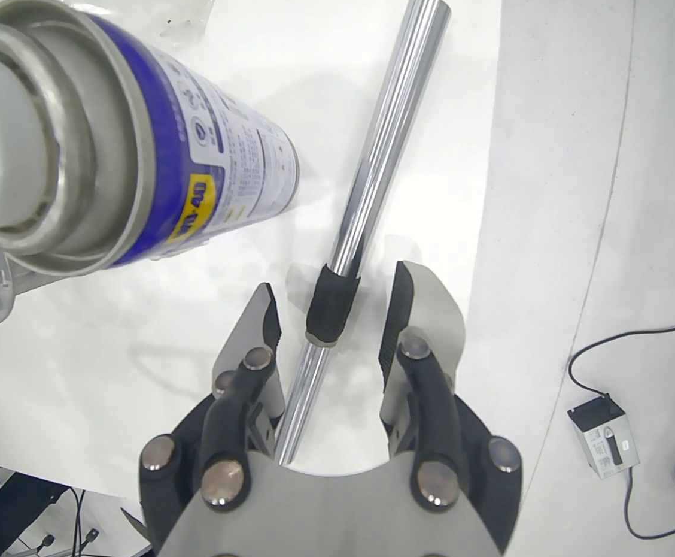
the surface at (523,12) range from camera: 55.4 cm
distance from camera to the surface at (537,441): 80.9 cm
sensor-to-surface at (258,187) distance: 8.4 cm
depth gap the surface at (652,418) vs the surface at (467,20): 64.0 cm
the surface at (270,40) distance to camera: 11.2 cm
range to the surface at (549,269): 69.1 cm
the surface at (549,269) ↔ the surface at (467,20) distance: 76.3 cm
